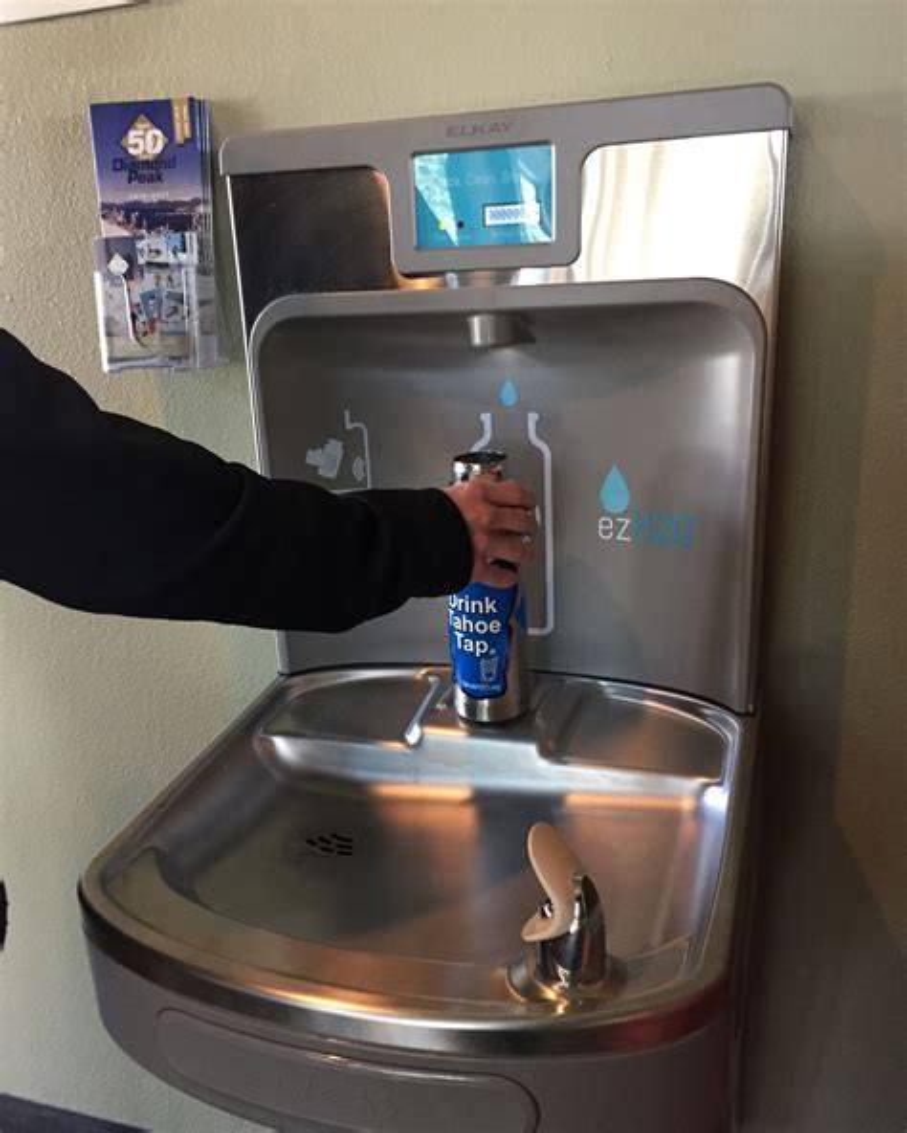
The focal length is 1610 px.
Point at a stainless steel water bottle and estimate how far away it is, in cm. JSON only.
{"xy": [488, 628], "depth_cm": 125.2}
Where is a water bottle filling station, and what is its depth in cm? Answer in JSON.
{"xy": [640, 645], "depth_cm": 130.7}
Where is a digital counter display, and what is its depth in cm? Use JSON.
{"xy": [483, 198], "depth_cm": 122.0}
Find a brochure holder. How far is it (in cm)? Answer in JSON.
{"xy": [155, 236], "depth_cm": 139.8}
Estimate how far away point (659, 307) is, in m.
1.190
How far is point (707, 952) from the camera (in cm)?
102.0
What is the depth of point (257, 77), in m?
1.357
